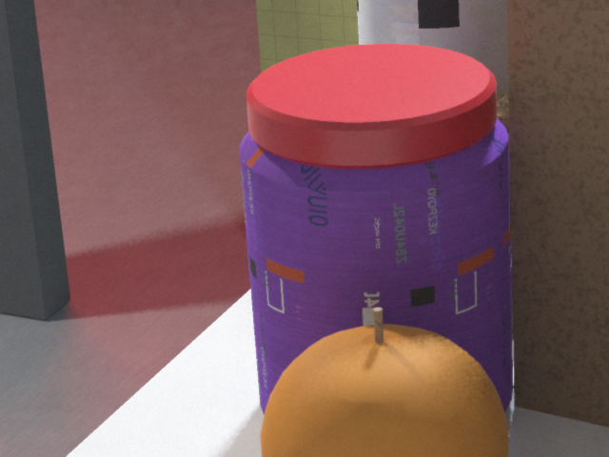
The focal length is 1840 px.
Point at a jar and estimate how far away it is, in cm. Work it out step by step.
Position in the image: (378, 203)
Opposite edges: (247, 231), (509, 226)
Size in pixels = √((509 − 247)² + (231 − 226)²) = 262 px
Actual size ≈ 8.3 cm
Depth = focal length × actual size / size in pixels = 1840 × 8.3 / 262 = 58.3 cm
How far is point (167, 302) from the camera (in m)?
2.524
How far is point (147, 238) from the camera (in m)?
2.730
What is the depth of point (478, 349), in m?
0.579
